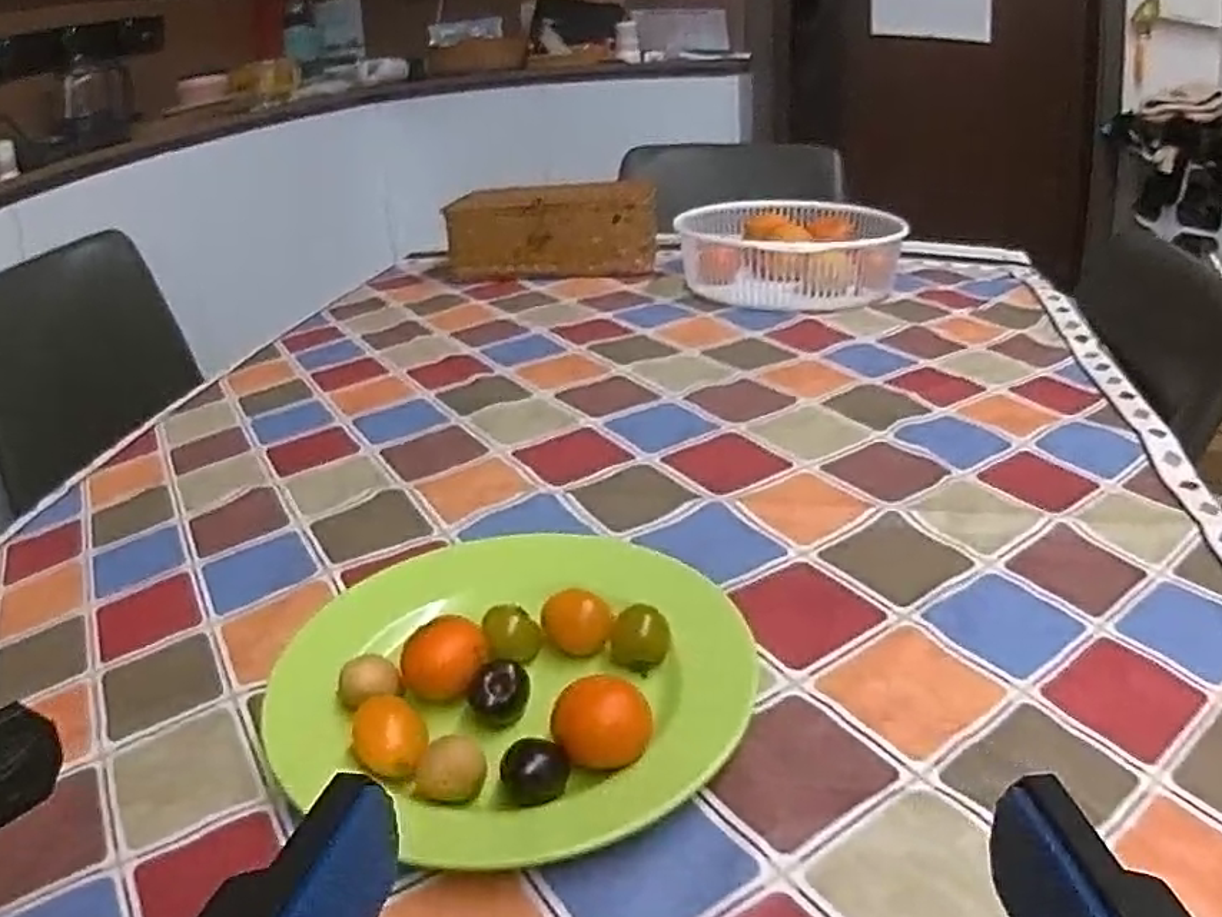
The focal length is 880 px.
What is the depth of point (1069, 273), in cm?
230.0
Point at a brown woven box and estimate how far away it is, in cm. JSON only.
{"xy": [565, 223], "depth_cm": 100.3}
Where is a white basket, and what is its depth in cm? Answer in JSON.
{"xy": [771, 275], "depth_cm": 88.8}
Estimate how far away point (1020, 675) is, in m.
0.393
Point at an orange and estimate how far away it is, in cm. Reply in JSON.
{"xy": [605, 727], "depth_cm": 32.7}
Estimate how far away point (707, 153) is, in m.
1.332
